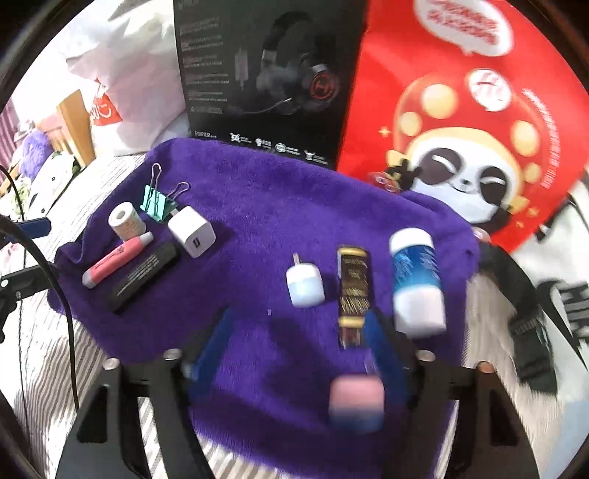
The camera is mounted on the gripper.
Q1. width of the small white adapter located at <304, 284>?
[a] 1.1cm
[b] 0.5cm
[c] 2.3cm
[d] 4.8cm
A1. c

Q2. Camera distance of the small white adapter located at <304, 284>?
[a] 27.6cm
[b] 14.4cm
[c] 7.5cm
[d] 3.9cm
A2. b

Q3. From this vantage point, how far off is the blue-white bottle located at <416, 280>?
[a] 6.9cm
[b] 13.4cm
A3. b

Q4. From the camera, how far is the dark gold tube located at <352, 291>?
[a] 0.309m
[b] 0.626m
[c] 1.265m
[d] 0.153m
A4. d

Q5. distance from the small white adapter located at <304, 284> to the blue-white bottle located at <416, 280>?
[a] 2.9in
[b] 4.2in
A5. a

